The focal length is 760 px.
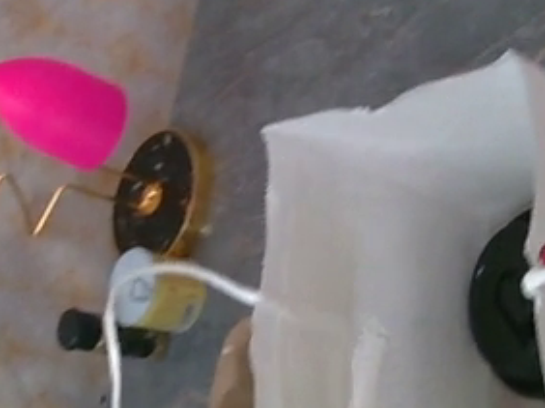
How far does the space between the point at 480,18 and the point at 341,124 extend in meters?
0.343

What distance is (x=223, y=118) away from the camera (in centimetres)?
78.5

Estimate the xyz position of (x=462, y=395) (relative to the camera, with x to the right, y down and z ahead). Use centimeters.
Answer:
(9.3, 9.3, 36.0)

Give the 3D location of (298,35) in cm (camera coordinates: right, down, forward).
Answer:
(2.5, -15.9, 72.9)

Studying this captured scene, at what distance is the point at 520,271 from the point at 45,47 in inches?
25.77

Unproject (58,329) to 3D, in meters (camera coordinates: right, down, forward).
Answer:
(-0.200, 0.119, 0.712)

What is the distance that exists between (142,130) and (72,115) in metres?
0.314

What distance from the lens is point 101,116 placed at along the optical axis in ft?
2.078

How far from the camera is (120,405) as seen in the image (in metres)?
0.798

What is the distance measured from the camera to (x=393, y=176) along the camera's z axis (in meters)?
0.324

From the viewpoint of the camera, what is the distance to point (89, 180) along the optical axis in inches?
34.80

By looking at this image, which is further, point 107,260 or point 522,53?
point 107,260

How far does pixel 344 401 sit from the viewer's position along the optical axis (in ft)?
0.997

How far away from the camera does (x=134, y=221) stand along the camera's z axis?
2.712ft

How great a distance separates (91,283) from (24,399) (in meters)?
0.149

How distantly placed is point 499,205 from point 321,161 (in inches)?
4.29

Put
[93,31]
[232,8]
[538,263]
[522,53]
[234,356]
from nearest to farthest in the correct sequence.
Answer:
[538,263] → [522,53] → [234,356] → [232,8] → [93,31]

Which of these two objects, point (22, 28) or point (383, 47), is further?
point (22, 28)

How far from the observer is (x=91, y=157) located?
0.646m

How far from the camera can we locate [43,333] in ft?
2.801

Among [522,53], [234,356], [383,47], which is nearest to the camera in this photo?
[522,53]

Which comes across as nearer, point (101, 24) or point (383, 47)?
point (383, 47)

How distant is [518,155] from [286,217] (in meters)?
0.096
